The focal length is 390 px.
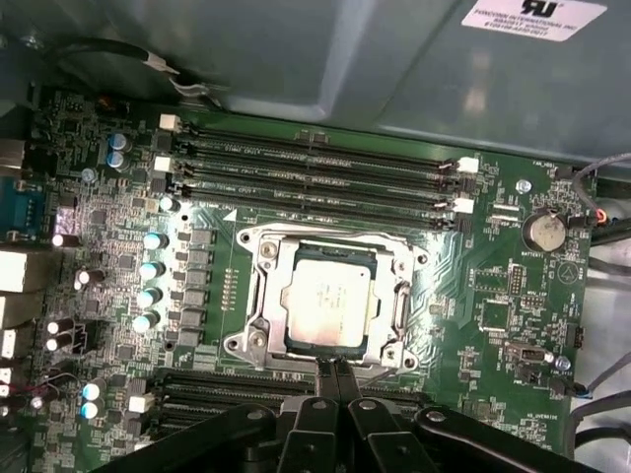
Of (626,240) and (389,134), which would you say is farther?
(626,240)

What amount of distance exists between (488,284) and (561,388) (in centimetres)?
6.8

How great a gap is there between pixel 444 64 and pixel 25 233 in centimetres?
20.8

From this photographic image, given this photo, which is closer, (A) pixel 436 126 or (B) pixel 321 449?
(B) pixel 321 449

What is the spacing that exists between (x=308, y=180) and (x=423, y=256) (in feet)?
0.247

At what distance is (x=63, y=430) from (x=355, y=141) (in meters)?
0.215

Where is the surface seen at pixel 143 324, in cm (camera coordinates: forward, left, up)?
(19.4, 8.5, -4.0)

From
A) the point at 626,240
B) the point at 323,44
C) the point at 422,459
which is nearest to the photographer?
the point at 422,459

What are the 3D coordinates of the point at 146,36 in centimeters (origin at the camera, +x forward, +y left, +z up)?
(14.6, 6.3, 7.8)

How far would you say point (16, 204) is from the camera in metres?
0.189

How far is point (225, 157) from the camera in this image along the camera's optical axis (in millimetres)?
204

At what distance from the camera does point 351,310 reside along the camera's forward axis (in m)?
0.203

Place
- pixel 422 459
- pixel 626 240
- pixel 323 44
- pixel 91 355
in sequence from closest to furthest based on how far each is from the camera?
pixel 422 459
pixel 323 44
pixel 91 355
pixel 626 240

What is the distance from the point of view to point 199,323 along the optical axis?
199mm

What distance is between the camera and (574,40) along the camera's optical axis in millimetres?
110

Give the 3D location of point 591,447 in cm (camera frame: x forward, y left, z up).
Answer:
(23.5, -16.8, -12.4)

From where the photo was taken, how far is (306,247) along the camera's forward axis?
0.206 metres

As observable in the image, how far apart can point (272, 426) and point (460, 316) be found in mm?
146

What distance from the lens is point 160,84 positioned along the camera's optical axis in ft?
0.596

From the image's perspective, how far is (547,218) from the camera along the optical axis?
8.36 inches

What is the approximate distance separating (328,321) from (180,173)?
10.5 centimetres

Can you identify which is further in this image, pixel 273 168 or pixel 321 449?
pixel 273 168

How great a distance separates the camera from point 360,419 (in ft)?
0.343
